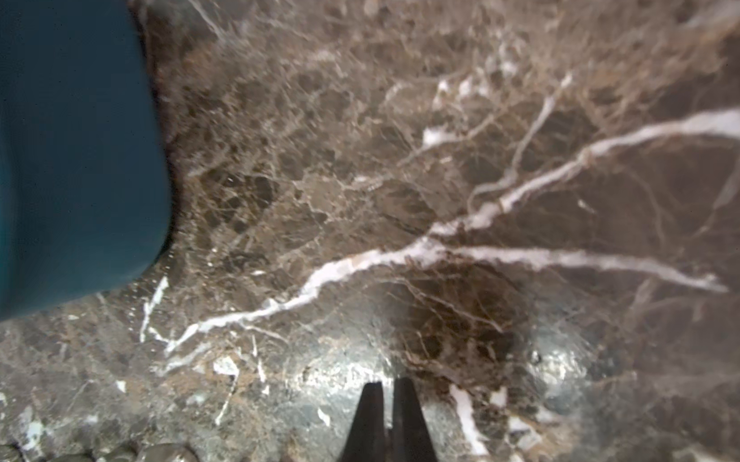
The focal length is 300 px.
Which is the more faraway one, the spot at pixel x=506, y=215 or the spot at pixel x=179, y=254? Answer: The spot at pixel x=179, y=254 is further away.
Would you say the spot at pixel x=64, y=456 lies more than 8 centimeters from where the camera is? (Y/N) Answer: Y
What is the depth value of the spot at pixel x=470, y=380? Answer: The spot at pixel x=470, y=380 sits about 11 centimeters away.
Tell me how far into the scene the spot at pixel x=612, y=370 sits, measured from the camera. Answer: I'd estimate 10 centimeters.
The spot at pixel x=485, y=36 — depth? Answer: Looks like 11 centimeters.
